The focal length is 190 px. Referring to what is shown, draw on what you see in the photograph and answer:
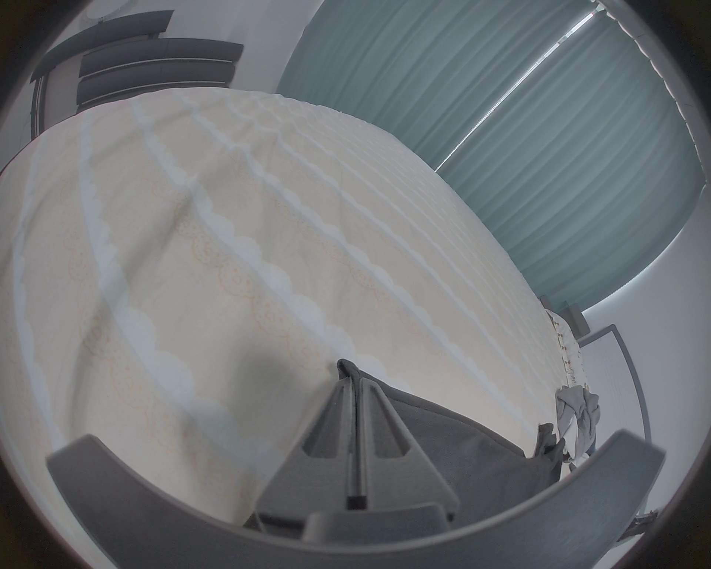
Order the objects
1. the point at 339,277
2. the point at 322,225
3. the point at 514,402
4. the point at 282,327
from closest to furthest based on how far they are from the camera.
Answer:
the point at 282,327
the point at 339,277
the point at 322,225
the point at 514,402

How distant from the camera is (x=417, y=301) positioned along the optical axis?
7.26 inches

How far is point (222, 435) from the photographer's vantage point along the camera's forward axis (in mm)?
62

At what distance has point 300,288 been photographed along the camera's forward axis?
0.406 feet

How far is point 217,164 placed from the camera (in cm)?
13.6

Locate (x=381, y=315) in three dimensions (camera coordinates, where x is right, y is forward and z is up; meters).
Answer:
(0.022, 0.151, -0.024)

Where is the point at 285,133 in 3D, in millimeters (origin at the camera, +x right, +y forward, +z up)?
(-104, 235, 229)

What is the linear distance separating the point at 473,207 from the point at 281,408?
1.511 metres

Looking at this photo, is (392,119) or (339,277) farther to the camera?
(392,119)

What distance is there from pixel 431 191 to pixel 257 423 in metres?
0.621

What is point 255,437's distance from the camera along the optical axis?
2.72 inches

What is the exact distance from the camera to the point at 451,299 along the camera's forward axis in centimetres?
22.8

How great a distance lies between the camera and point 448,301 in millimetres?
219

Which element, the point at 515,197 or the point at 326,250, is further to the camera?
the point at 515,197

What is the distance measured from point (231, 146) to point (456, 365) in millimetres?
329

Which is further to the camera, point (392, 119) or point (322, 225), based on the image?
point (392, 119)

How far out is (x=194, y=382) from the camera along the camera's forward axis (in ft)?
0.218

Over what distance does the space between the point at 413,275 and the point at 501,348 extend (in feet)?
0.675

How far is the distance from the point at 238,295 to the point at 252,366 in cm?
4.0

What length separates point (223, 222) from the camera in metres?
0.115

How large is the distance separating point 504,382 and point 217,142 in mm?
468

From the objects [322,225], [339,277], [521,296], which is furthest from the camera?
[521,296]

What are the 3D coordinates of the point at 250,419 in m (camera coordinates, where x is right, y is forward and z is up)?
(-0.049, 0.072, -0.063)
